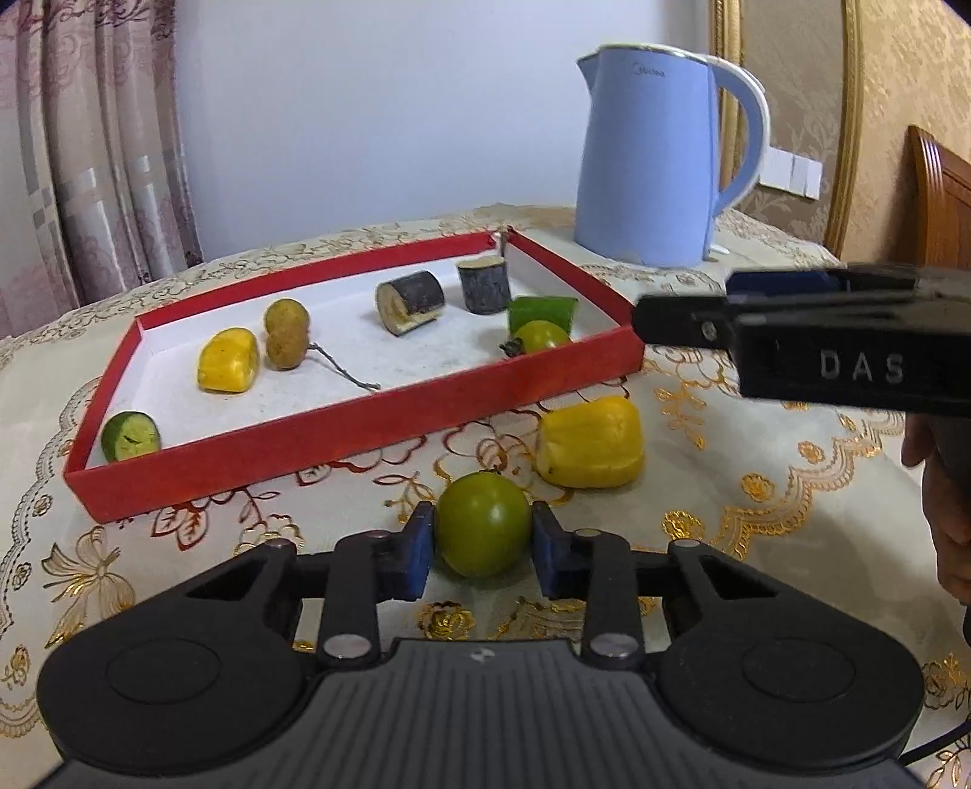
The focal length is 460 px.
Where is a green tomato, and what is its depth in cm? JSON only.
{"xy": [483, 521], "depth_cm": 13.0}
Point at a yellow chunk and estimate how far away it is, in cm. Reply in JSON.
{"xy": [592, 445], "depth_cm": 18.3}
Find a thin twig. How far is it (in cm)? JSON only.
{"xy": [338, 368], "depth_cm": 25.4}
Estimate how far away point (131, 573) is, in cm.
14.2
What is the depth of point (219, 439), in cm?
16.6
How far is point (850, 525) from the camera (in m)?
0.159
